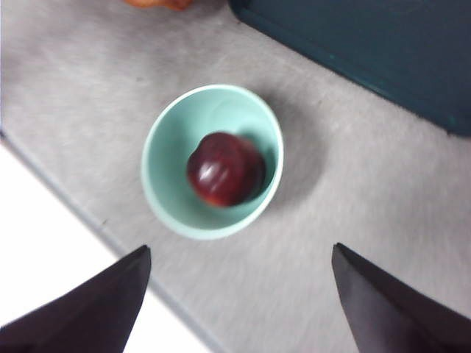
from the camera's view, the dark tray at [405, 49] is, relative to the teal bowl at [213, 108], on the right.
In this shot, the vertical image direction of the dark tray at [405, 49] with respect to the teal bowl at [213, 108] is up.
